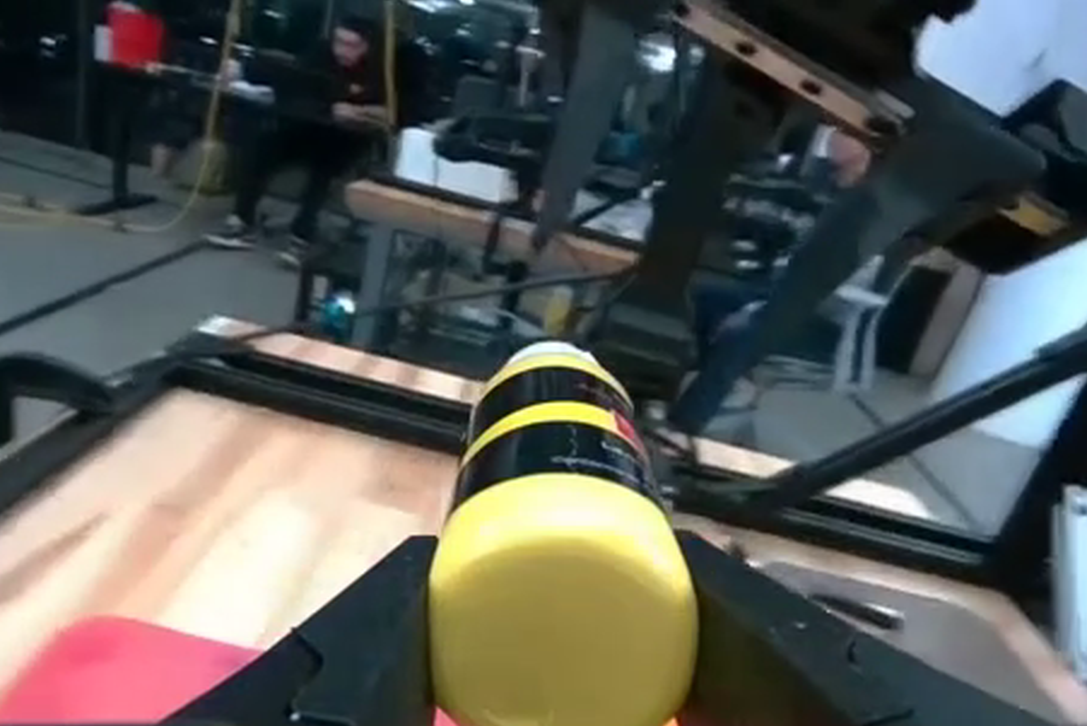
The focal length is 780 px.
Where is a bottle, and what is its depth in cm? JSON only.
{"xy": [557, 563], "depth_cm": 8.8}
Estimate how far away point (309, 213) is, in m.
3.810
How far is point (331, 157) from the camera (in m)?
3.735
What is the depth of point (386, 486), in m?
0.588
